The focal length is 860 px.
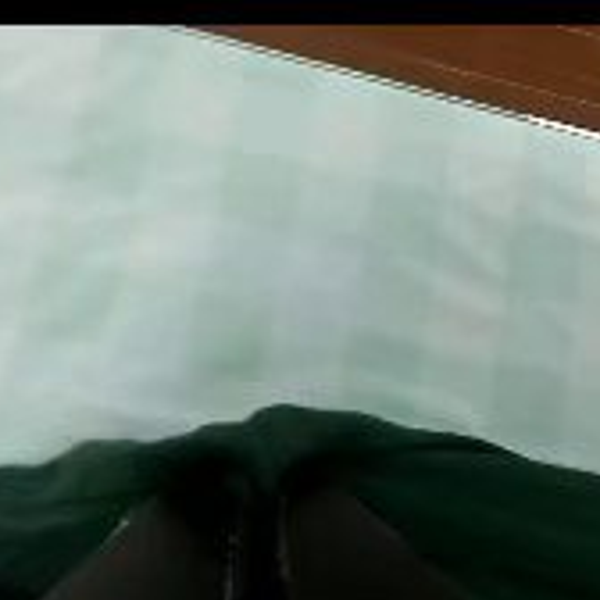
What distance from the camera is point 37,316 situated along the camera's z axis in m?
0.39

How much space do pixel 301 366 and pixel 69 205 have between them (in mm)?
135

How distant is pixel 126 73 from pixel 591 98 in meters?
0.25

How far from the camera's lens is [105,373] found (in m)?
0.39

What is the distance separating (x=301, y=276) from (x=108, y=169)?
108 mm

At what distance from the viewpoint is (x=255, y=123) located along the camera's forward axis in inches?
17.27

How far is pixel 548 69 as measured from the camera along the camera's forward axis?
18.76 inches

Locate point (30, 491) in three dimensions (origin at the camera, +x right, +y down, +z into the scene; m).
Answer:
(-0.120, 0.085, 0.374)

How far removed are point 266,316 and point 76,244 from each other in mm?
96

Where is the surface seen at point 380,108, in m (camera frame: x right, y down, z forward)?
(0.042, -0.099, 0.453)

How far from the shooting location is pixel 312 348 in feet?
1.35

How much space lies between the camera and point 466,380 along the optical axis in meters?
0.42

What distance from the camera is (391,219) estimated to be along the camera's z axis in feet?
1.44

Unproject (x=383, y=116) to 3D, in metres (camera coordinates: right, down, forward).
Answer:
(0.043, -0.096, 0.452)

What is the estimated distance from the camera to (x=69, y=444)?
0.38 meters

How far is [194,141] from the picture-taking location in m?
0.43

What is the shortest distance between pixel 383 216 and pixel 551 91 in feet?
0.40

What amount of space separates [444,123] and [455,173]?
2.8cm
